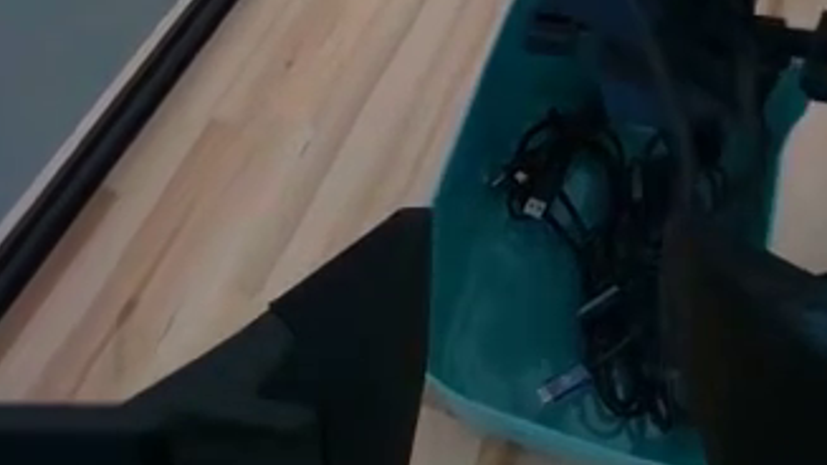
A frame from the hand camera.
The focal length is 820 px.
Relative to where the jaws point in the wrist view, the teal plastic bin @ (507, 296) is 23.3 cm down.
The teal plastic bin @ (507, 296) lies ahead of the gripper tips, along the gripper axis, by 35.7 cm.
